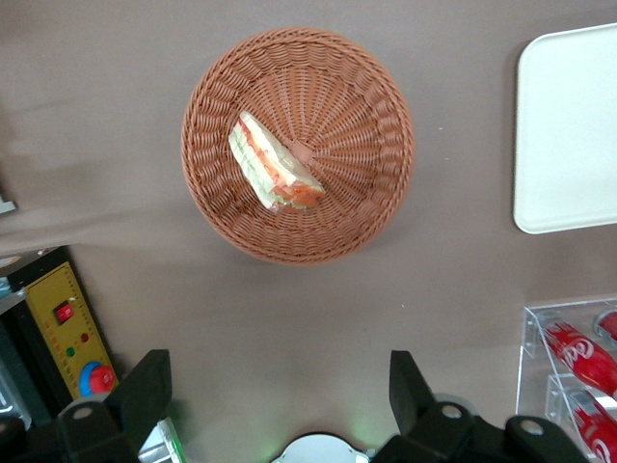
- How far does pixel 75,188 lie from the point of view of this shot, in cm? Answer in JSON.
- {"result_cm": 54.0}
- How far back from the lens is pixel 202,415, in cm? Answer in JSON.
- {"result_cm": 66.8}
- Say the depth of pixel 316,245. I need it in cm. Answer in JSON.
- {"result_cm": 52.7}
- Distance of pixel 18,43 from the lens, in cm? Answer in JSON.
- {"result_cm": 48.0}
